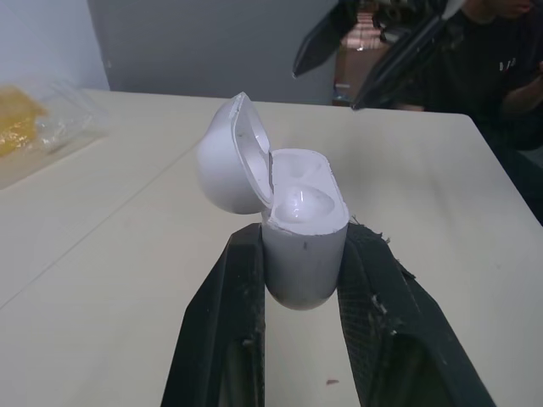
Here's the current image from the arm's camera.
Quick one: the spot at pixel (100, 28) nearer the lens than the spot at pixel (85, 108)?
no
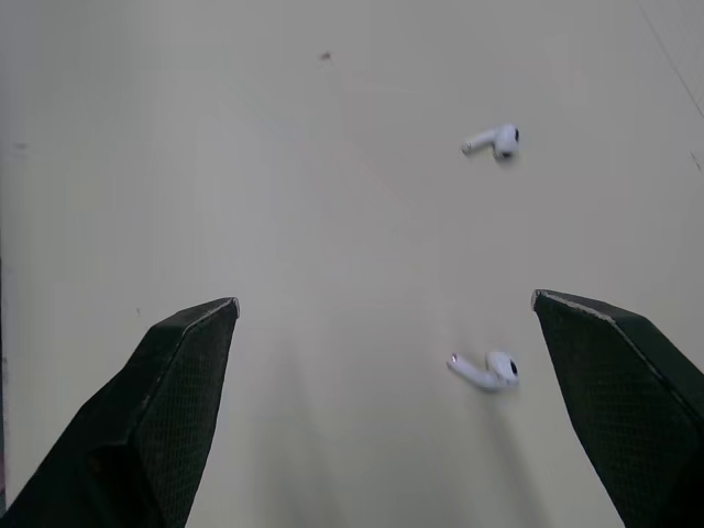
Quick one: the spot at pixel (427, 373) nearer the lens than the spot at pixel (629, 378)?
no
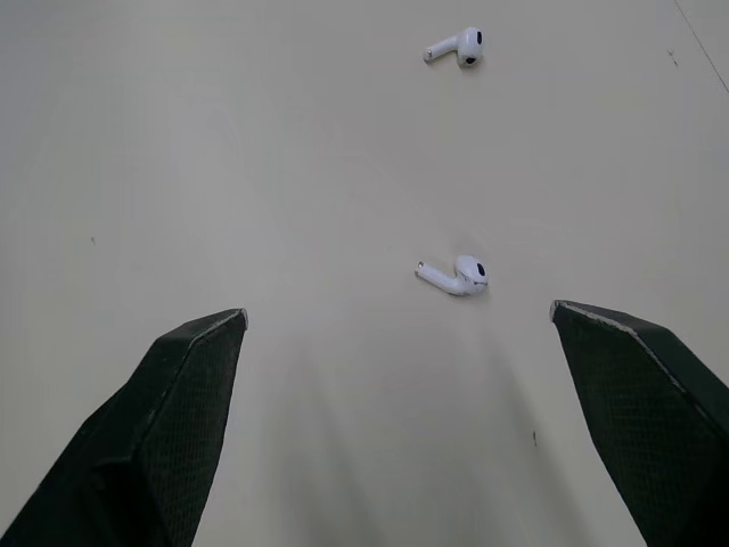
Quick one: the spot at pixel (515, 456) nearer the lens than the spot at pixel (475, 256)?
yes
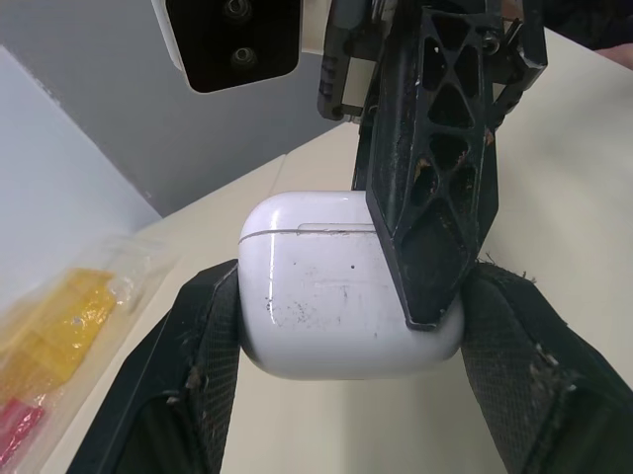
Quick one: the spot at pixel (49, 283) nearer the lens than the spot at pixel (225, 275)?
no
